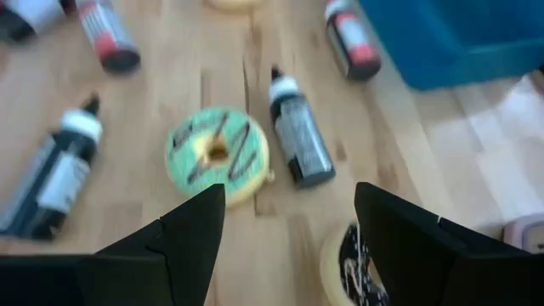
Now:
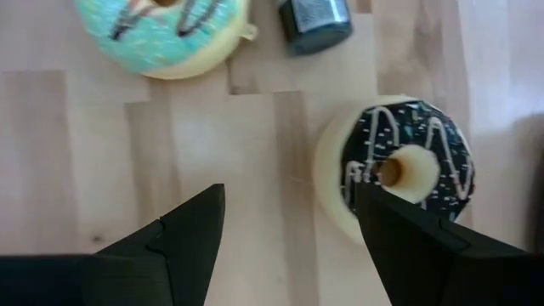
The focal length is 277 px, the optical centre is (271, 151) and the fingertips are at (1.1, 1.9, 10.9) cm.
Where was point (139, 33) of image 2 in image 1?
[205, 178]
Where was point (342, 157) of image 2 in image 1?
[339, 257]
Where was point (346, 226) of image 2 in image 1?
out of view
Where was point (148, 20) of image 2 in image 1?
[210, 171]
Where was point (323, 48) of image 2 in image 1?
[317, 185]
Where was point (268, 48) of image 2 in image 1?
[280, 186]
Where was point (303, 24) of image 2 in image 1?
[305, 171]
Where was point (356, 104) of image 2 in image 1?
[344, 221]
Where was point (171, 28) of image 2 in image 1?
[224, 174]
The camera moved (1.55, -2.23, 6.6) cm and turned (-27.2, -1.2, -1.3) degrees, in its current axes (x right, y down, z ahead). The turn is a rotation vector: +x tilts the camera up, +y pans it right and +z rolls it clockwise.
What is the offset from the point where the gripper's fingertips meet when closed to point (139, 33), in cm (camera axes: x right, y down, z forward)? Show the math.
Same point in image 1: (205, 178)
Lens distortion: small
Without the rotation = (205, 178) rotated by (27.2, 1.2, 1.3) degrees = (208, 40)
Disparity in x = 208 - 139 = 69 px
Pixels from centre = 208 - 271 = -63 px
Depth = (focal length * move right - pixels from centre * move ahead) / disparity = (277 * 1.55 - (-63) * 6.6) / 69 = (429.35 - (-415.8)) / 69 = 845.15 / 69 = 12.2 cm
Right of the camera = (x - centre x) * depth / focal length = (139 - 271) * 12.2 / 277 = -5.8 cm
Down from the camera = (y - centre y) * depth / focal length = (33 - 151) * 12.2 / 277 = -5.2 cm
Offset = (right, down, depth) - fingertips = (-5.8, -5.2, 12.2) - (1.1, 1.9, 10.9) = (-6.9, -7.1, 1.3) cm
Is that point where the fingertips would close? no
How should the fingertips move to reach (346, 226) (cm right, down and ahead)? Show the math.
Same point in image 1: out of view, so can't triangulate
Estimated depth: about 14.1 cm
Right of the camera = (x - centre x) * depth / focal length = (346 - 271) * 14.1 / 277 = 3.8 cm
Down from the camera = (y - centre y) * depth / focal length = (226 - 151) * 14.1 / 277 = 3.8 cm
Offset = (right, down, depth) - fingertips = (3.8, 3.8, 14.1) - (1.1, 1.9, 10.9) = (2.7, 1.9, 3.2) cm
Is that point where the fingertips would close? no
